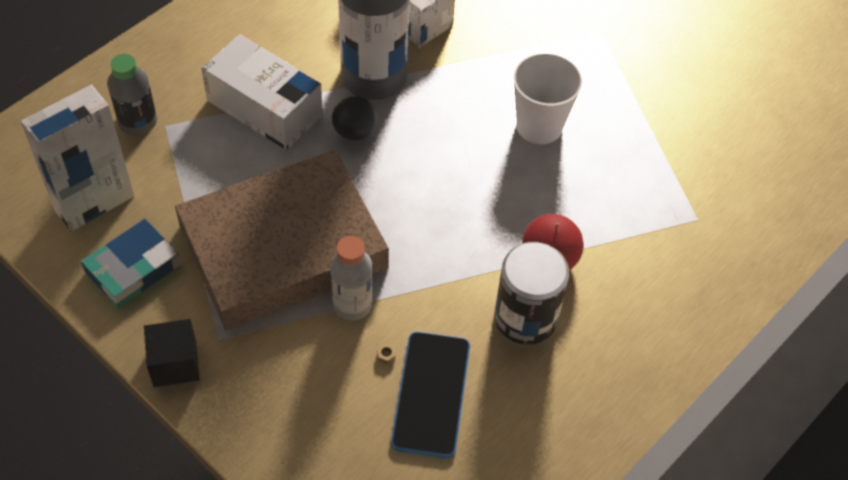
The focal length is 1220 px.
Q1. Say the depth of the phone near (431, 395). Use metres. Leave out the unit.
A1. 1.35

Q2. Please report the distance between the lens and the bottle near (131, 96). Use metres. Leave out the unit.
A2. 1.49

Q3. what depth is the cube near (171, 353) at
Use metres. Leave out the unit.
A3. 1.32

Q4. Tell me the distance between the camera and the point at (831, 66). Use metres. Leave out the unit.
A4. 1.65

